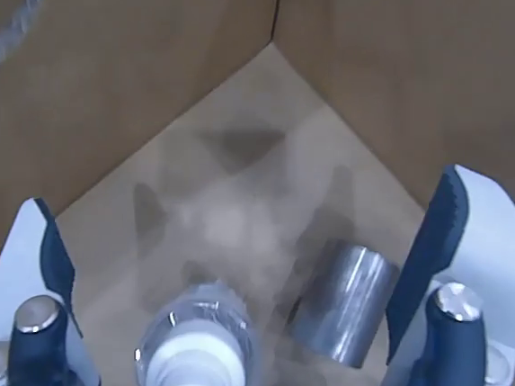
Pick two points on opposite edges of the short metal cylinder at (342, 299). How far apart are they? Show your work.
Actual size ~ 5.1 cm
Opposite edges: (320, 354), (365, 245)
Size in pixels = sqrt((365 - 320)**2 + (354 - 245)**2) = 118 px
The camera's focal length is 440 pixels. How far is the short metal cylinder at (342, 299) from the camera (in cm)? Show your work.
Depth = focal length * actual size / size in pixels = 440 * 5.1 / 118 = 19.0 cm
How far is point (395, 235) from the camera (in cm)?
23.4
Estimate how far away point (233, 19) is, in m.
0.19
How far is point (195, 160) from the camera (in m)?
0.23
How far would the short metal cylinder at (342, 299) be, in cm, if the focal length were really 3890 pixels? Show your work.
Depth = focal length * actual size / size in pixels = 3890 * 5.1 / 118 = 168.1 cm
